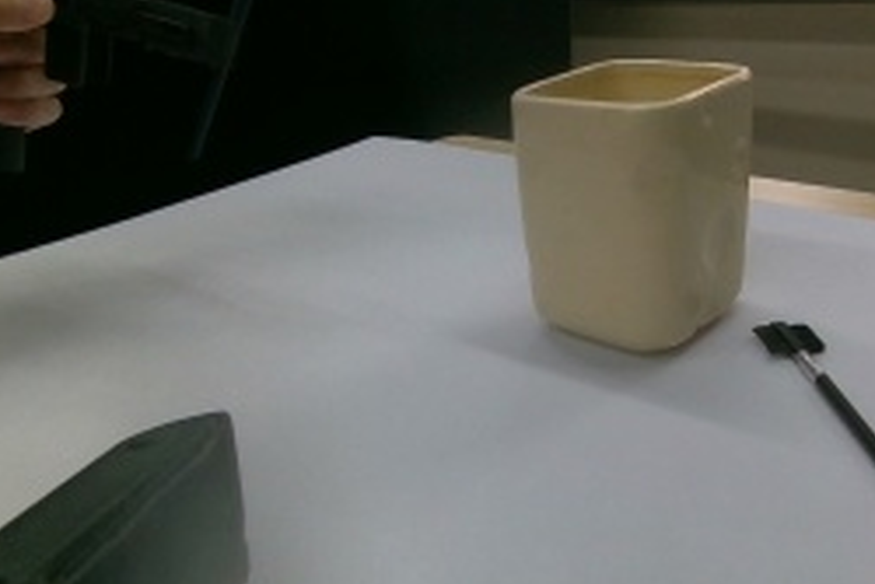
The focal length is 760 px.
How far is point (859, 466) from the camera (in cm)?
26.8
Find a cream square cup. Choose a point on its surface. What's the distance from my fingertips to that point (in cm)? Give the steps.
Where the fingertips would meet: at (601, 444), depth: about 11.2 cm
Cream square cup: at (631, 131), depth: about 28.4 cm
Ahead = object depth - fingertip depth = 28.4 - 11.2 = 17.2 cm
Right of the fingertips: about 2.5 cm
Down from the fingertips: about -10.5 cm
Total distance = sqrt(ahead^2 + right^2 + down^2) = sqrt(17.2^2 + 2.5^2 + (-10.5)^2) = 20.3 cm
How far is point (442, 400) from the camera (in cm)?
33.0
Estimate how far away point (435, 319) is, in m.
0.394
